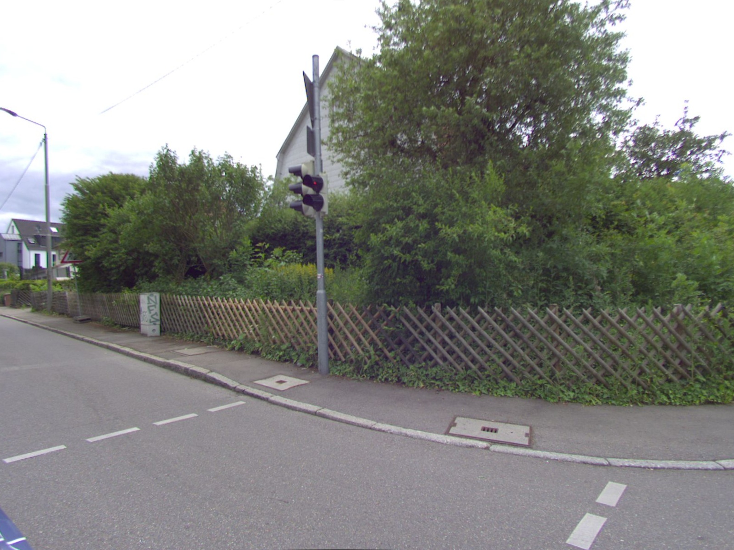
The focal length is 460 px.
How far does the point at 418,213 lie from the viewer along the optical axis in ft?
22.2

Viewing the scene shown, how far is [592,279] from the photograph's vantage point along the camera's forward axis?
23.3 feet

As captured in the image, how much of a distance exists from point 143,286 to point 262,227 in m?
4.07

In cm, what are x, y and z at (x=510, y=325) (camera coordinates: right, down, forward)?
(179, 61, 584)

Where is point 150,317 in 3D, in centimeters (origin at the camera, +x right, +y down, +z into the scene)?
(-565, 109, 1165)

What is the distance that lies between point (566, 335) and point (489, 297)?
4.06 feet

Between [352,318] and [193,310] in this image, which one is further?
[193,310]

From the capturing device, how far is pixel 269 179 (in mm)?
14717

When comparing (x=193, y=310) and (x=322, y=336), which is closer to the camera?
(x=322, y=336)

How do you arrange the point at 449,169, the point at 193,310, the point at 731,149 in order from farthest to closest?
the point at 731,149, the point at 193,310, the point at 449,169

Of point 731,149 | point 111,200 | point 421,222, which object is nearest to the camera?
point 421,222

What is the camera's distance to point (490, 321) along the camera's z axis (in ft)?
21.1

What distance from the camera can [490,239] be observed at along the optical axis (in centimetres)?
648

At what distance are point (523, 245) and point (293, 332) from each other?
3.94 meters

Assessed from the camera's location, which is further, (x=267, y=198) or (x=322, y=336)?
(x=267, y=198)

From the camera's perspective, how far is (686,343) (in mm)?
5635

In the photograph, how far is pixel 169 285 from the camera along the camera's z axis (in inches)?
518

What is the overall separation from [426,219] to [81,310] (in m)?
15.8

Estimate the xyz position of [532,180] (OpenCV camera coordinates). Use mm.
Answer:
(2752, -1536, 7802)

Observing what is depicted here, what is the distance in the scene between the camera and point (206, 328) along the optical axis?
33.0ft

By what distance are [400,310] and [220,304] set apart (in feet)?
15.8

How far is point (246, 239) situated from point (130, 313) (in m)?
4.36

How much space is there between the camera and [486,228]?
575 cm
